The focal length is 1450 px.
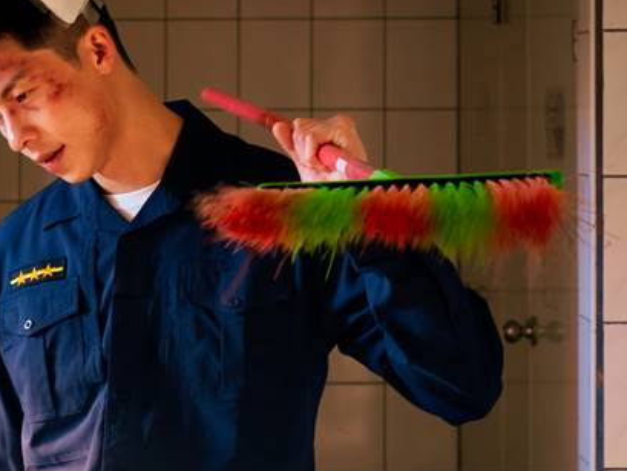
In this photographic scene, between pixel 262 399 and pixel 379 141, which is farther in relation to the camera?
pixel 379 141

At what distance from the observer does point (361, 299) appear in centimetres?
142

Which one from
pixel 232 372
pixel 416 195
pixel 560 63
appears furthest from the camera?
pixel 560 63

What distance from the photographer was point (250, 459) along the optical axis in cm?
145

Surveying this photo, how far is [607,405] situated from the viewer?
229 cm

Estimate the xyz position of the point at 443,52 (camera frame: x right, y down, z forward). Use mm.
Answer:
(322, -450, 3591)

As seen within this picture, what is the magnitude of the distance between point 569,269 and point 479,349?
1.23 m

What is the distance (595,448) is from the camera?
229 centimetres

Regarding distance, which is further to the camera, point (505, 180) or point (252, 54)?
point (252, 54)

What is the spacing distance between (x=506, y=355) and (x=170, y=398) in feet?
5.86

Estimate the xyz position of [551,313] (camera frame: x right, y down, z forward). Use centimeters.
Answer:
(44, 14, 266)

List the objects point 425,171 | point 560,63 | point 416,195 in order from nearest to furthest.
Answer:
point 416,195 → point 560,63 → point 425,171

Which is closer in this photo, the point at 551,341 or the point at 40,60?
the point at 40,60

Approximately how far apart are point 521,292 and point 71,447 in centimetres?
158

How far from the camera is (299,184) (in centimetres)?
118

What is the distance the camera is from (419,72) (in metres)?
3.59

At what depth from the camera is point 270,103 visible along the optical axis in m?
3.60

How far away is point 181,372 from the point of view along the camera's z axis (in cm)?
147

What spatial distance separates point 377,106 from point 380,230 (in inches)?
97.7

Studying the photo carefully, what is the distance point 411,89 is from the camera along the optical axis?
3595 millimetres

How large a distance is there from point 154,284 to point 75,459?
7.8 inches

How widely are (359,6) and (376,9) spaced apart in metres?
0.04

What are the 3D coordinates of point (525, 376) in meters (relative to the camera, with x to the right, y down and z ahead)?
(0.43, 0.29, 2.92)
